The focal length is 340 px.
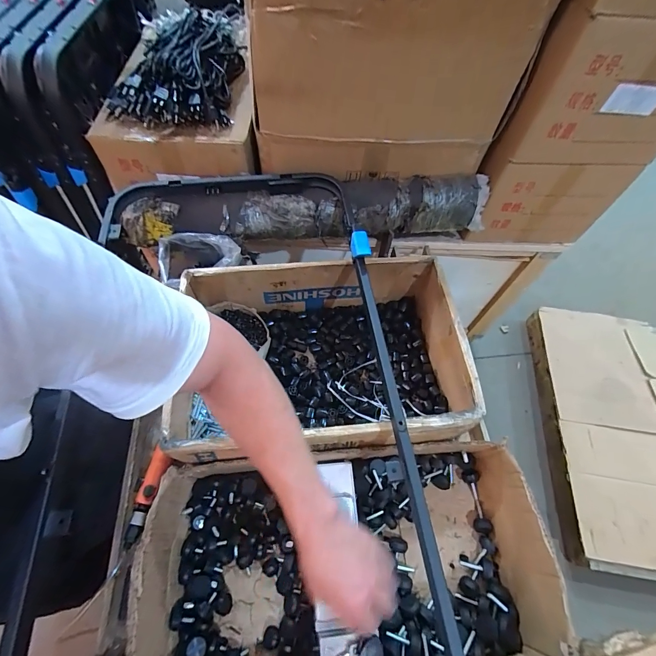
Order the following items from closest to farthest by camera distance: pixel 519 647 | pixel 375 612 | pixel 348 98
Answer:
pixel 375 612, pixel 519 647, pixel 348 98

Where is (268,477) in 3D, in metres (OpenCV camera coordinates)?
(-0.071, 0.180, 0.412)

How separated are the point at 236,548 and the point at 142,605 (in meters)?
0.15

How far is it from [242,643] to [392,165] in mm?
954

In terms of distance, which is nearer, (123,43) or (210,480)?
(210,480)

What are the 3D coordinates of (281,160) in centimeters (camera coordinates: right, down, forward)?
(-10.8, -39.4, 80.4)

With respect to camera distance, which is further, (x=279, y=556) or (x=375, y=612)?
(x=279, y=556)

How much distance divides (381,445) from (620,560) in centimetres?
116.8

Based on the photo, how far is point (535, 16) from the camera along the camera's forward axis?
0.58 metres

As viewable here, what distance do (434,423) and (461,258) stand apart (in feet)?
2.47

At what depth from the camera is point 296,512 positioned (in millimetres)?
409

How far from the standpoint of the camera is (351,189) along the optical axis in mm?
798

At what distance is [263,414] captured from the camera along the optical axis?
40.2 centimetres

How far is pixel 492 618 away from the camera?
0.55 m

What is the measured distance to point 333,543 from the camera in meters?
0.41

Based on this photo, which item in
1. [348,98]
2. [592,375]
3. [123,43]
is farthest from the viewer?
[592,375]

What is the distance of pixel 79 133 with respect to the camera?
0.75m

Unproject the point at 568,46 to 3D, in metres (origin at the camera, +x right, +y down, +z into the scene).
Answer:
(0.414, -0.486, 0.591)

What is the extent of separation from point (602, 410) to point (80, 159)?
1.88 meters

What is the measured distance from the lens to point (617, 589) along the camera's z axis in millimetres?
1149

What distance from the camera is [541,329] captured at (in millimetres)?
1574

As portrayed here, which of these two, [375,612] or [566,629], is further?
[566,629]

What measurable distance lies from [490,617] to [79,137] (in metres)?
1.21
